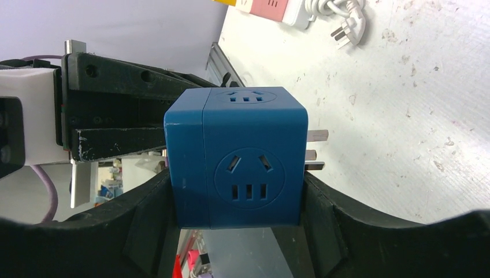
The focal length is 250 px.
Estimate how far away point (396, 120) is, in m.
0.271
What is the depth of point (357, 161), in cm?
31.4
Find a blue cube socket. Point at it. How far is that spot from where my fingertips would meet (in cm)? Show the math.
Where the fingertips would meet: pixel (238, 169), depth ≈ 14.9 cm
Blue cube socket: pixel (237, 128), depth ≈ 10.2 cm
Forward = object depth - fingertip depth = 10.2 - 14.9 = -4.7 cm
Right of the fingertips ≈ 0.1 cm
Down from the fingertips ≈ -2.2 cm
Straight-line distance = √(forward² + right² + down²) = √((-4.7)² + 0.1² + (-2.2)²) = 5.2 cm
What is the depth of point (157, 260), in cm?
9.6
